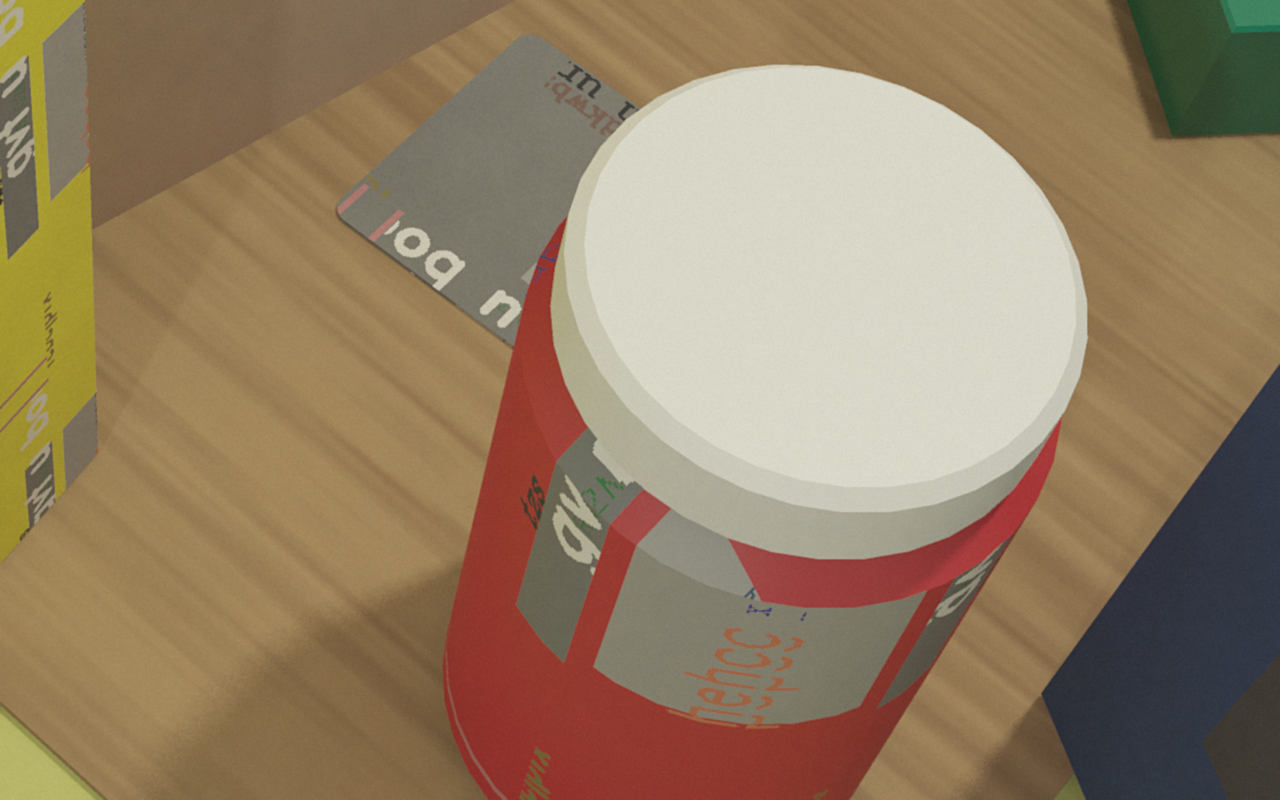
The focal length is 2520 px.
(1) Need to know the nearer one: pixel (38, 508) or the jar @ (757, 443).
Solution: The jar @ (757, 443)
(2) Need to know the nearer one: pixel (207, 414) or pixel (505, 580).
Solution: Pixel (505, 580)
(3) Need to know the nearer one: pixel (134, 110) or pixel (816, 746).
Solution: Pixel (816, 746)
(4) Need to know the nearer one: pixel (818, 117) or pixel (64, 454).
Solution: Pixel (818, 117)
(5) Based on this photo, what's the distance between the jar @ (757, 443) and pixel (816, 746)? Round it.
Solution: Around 7 centimeters
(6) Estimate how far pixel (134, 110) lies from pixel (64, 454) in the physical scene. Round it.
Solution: Around 6 centimeters
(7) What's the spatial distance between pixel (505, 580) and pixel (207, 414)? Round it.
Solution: Around 9 centimeters
